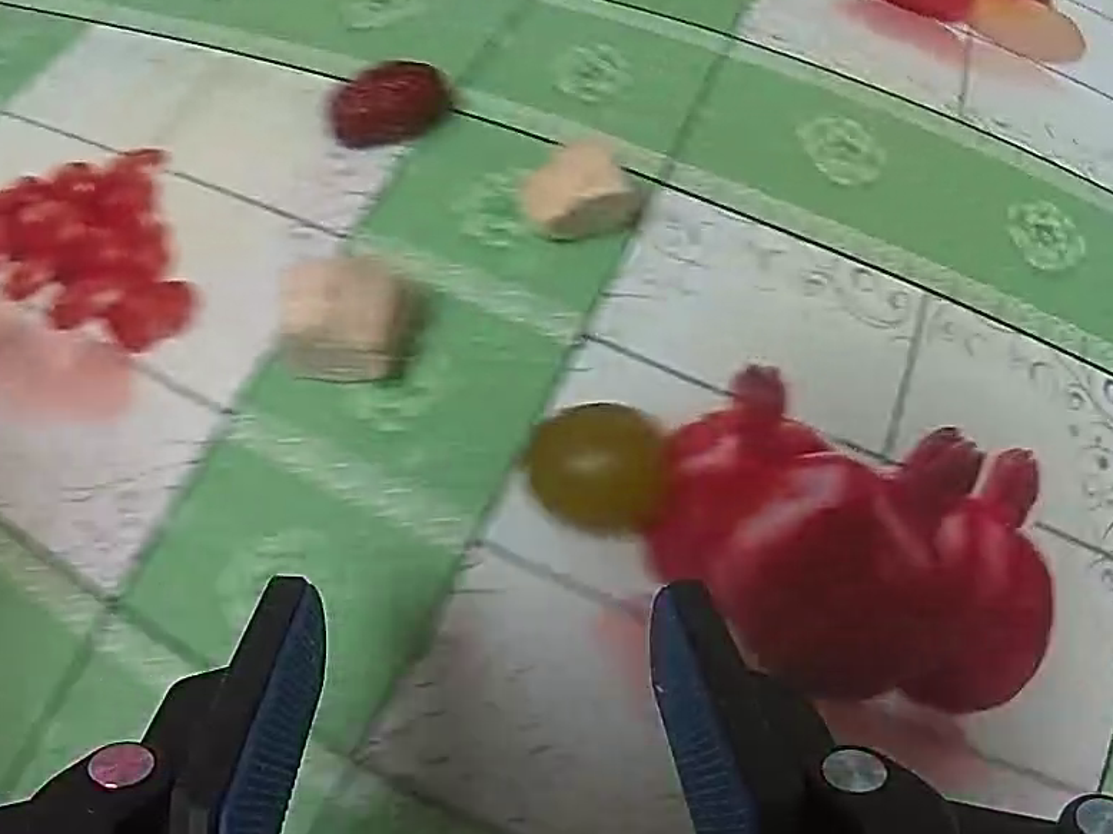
In this frame rotated by 180 degrees, is the green grape near column 600, row 467 to the right or left of the red date?
Answer:
Left.
In the camera view, does sliding the green grape near column 600, row 467 away from the red date mean moving it right or left?
Answer:
Right.
